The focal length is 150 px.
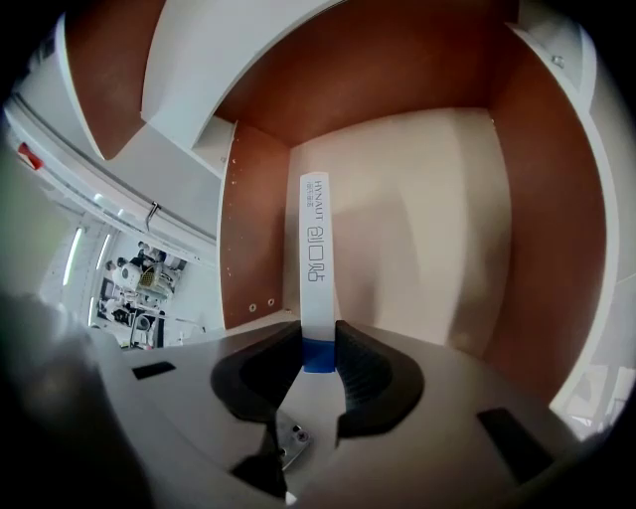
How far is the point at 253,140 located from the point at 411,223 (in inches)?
8.42

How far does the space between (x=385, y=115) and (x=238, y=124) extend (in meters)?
0.178

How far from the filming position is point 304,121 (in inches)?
6.30

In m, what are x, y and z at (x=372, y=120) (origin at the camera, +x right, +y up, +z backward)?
(0.063, 0.154, -0.140)

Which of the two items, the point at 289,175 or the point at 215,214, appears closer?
the point at 289,175

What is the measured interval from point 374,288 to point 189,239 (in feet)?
1.670

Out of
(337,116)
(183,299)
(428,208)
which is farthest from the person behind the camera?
(183,299)

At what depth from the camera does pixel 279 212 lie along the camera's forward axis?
211 mm

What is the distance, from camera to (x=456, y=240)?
107 millimetres

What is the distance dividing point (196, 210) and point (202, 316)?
4.894 ft

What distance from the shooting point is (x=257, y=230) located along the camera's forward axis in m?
0.187

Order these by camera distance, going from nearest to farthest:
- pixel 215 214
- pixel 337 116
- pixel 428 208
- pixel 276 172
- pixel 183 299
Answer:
pixel 428 208 < pixel 337 116 < pixel 276 172 < pixel 215 214 < pixel 183 299

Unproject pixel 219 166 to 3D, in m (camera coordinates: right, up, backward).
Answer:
(-0.121, 0.101, -0.148)

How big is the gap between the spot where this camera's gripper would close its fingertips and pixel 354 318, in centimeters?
7.8

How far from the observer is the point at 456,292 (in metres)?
0.107

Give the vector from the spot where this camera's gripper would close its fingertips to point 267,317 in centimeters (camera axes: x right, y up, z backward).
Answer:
(-7.1, -4.9, -10.4)

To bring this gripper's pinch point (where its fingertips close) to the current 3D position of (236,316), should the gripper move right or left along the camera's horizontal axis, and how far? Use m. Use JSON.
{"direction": "left", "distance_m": 0.101}

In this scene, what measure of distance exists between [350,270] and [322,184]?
101 mm

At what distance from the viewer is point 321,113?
0.480 feet

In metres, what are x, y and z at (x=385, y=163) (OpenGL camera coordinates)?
(0.069, 0.091, -0.138)

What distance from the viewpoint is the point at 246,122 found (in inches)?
5.89

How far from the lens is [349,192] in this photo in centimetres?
16.2

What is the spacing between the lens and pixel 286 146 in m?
0.204

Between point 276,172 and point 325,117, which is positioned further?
point 276,172

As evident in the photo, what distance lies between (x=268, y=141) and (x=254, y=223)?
12.0 cm

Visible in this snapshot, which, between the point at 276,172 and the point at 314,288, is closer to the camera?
the point at 314,288

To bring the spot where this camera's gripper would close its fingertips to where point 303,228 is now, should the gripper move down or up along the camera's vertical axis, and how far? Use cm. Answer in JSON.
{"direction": "up", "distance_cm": 6.8}
